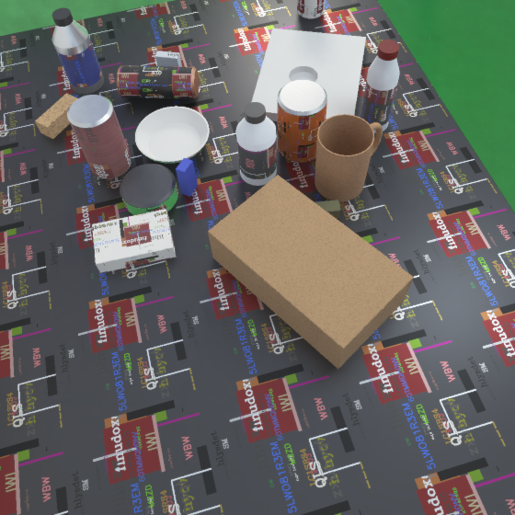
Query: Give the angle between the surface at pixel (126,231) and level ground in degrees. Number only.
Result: 0
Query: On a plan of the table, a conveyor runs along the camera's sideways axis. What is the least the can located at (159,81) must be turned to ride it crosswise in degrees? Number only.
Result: 82
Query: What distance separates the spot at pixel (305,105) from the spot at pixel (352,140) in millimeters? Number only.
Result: 91
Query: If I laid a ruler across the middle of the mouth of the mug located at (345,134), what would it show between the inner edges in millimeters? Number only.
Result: 76
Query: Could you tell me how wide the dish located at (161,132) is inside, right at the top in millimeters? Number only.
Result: 116
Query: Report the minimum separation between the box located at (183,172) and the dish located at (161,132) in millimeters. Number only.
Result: 28
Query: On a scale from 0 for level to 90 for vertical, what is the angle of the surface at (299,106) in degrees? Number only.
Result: 1
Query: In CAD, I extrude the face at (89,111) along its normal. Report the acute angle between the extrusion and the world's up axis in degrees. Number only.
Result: 0
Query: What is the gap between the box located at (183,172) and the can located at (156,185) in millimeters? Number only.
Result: 5
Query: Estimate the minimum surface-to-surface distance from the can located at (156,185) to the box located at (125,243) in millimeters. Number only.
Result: 5
